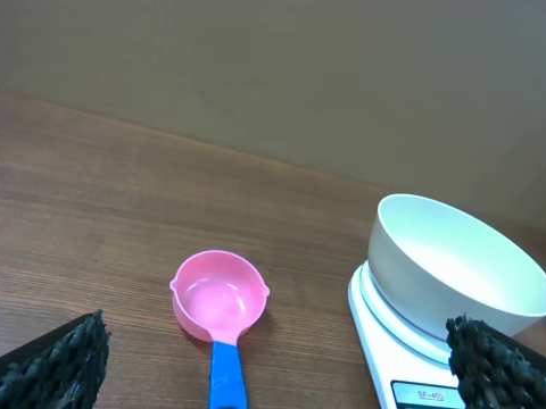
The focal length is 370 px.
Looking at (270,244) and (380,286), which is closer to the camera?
(380,286)

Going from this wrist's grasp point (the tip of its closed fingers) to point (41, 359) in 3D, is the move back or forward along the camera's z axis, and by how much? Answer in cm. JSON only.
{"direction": "back", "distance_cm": 2.3}

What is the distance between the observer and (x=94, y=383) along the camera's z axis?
91mm

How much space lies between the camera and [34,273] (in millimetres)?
296

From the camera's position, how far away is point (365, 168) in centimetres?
65.4

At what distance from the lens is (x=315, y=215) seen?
0.51 metres

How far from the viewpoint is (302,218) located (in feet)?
1.61

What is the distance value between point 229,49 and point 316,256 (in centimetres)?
33.0

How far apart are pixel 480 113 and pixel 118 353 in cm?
63.1

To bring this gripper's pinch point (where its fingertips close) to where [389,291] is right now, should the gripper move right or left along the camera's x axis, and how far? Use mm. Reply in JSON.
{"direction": "right", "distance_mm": 96}

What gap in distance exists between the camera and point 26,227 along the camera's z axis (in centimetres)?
33.5

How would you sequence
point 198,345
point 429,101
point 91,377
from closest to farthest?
point 91,377 → point 198,345 → point 429,101

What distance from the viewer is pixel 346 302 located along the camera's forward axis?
1.227 ft

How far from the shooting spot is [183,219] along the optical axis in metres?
0.41

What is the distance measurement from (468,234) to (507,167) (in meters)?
0.36

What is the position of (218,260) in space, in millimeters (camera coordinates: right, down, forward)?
(-46, 48, 321)

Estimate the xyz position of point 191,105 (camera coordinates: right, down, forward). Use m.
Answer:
(-0.127, -0.156, 0.583)

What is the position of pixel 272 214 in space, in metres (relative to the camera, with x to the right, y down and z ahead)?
(0.000, 0.012, 0.477)

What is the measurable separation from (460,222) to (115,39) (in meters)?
0.52

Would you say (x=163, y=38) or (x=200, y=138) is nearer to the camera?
(x=163, y=38)

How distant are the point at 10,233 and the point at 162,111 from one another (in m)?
0.32

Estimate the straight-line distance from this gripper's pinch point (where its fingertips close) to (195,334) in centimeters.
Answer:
20.1

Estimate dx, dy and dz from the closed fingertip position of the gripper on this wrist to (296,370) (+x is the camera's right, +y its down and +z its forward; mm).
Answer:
(16, 97, 194)

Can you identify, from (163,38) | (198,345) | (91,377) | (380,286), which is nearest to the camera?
(91,377)

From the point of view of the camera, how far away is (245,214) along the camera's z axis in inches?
18.04

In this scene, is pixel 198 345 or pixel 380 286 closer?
pixel 198 345

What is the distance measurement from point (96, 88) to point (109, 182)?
21.4 centimetres
